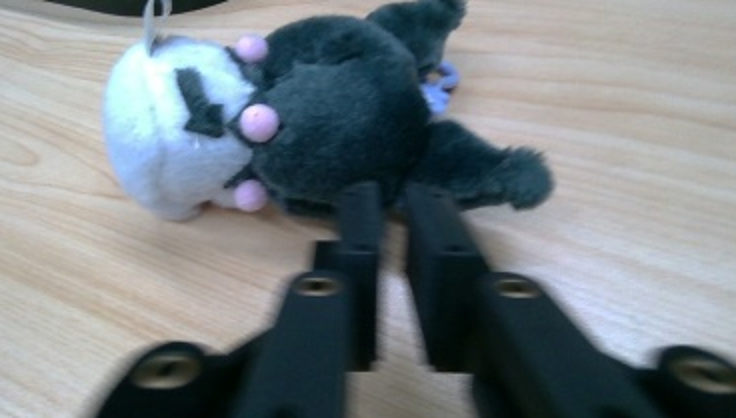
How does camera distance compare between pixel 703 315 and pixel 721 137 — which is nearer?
pixel 703 315

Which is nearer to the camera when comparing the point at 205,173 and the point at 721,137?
the point at 205,173

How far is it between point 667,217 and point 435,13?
106mm

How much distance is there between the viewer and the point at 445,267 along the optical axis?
0.075 metres

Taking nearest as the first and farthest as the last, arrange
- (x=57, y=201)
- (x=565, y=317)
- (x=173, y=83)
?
1. (x=565, y=317)
2. (x=173, y=83)
3. (x=57, y=201)

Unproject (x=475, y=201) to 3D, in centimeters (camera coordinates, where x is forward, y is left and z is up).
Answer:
(12.0, -2.9, 0.2)

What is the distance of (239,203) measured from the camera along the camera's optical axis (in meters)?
0.139

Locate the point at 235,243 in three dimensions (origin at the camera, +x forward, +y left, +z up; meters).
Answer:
(0.148, 0.046, -0.012)

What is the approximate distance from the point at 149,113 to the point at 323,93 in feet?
0.160

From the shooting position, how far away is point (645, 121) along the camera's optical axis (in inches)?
6.68

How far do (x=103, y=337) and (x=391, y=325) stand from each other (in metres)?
0.088

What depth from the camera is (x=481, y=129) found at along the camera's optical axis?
171 mm

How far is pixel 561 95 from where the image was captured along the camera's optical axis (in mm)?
179

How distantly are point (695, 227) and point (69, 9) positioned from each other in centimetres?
31.0

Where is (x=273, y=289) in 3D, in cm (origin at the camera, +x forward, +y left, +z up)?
(13.8, 3.0, -2.5)

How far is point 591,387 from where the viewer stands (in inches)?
2.01

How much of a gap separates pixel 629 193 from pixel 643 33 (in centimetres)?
9.4

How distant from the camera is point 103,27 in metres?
0.223

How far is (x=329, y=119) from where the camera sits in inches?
4.84

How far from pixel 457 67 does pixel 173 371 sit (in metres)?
0.171

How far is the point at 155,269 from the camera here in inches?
5.64

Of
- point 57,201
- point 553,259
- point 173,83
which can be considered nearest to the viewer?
point 173,83

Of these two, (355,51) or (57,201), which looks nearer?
(355,51)
